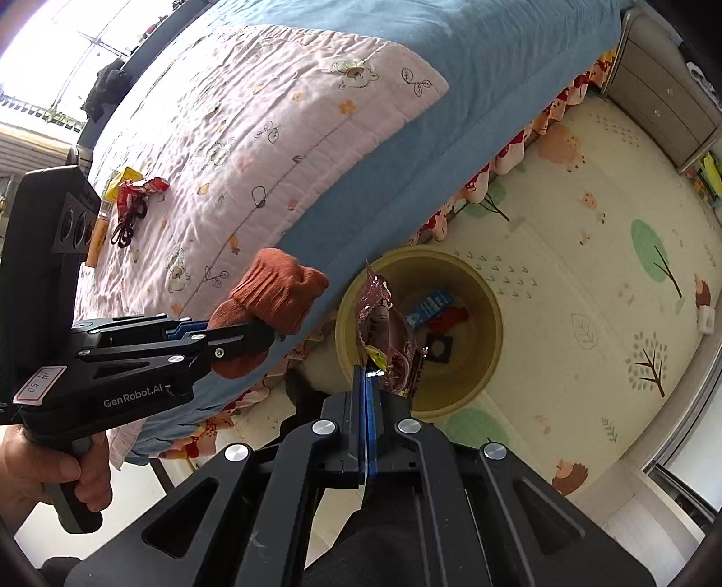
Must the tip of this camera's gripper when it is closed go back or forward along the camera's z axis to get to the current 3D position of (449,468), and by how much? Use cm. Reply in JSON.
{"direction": "back", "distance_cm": 6.9}

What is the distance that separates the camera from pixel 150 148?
0.399m

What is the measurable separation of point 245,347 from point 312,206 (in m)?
0.205

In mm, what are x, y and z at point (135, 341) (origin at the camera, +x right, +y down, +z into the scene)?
(-137, 23, 128)

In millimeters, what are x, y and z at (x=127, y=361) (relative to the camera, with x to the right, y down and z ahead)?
(-95, 24, 82)

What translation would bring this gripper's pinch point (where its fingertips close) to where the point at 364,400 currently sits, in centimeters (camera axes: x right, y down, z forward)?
(0.1, -0.1, -3.2)

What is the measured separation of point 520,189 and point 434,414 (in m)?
0.617

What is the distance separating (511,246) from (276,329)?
66.2 centimetres

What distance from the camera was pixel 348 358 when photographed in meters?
0.478

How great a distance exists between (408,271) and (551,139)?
25.60 inches

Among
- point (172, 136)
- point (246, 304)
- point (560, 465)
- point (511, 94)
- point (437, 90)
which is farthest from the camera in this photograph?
point (560, 465)

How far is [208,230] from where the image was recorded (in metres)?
0.278

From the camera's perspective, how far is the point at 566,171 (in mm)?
562

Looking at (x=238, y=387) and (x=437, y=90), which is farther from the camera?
(x=238, y=387)

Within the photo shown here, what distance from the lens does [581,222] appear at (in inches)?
21.55

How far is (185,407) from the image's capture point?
1.598 ft

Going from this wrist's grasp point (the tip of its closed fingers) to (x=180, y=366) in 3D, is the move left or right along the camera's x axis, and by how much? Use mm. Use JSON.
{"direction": "left", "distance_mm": 70}

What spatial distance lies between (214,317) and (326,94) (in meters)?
0.247

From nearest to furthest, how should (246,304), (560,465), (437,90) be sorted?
(246,304), (437,90), (560,465)

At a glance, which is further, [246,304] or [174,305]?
[174,305]

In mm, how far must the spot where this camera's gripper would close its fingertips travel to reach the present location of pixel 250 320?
72

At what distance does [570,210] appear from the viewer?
56.0cm

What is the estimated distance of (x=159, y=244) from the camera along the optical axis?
1.046ft

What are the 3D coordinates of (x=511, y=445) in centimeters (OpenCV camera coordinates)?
(39.7, 37.1, 57.7)

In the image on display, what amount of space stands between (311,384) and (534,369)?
61.9 centimetres

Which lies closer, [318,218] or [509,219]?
[318,218]

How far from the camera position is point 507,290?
622 millimetres
